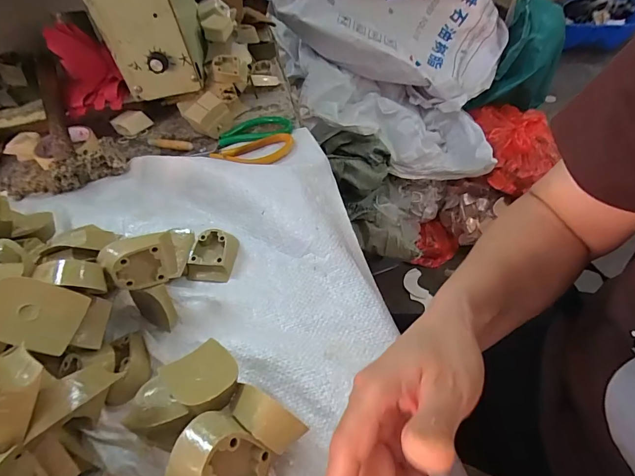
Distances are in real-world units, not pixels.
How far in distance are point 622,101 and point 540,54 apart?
3.639 ft

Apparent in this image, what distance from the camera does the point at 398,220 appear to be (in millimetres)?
1081

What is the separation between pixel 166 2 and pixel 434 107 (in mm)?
859

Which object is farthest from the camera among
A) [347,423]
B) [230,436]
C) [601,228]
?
[601,228]

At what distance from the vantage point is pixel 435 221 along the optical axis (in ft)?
3.968

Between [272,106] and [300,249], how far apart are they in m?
0.312

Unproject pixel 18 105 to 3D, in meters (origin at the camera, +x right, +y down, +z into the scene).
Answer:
(-0.452, -0.201, 0.580)

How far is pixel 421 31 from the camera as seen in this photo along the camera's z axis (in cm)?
116.1

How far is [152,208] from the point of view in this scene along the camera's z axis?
0.450 meters

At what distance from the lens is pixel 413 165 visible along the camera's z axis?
42.85 inches

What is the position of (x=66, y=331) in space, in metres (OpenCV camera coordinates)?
(-0.166, 0.062, 0.256)

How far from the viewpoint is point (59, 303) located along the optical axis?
26.0 cm

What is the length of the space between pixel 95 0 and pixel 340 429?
21.93 inches

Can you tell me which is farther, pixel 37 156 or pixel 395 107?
pixel 395 107

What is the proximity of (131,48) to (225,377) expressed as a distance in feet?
1.578

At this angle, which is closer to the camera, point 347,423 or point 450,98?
point 347,423

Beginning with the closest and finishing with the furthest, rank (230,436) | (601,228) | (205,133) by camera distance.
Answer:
(230,436)
(601,228)
(205,133)

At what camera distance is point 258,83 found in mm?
614

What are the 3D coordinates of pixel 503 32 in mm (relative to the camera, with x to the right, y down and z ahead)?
(597, -661, 1204)

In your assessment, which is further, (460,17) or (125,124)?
(460,17)

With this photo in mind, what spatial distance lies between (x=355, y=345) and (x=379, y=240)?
75.5 centimetres

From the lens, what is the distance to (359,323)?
31.5cm

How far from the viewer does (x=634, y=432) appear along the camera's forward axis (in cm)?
23.8
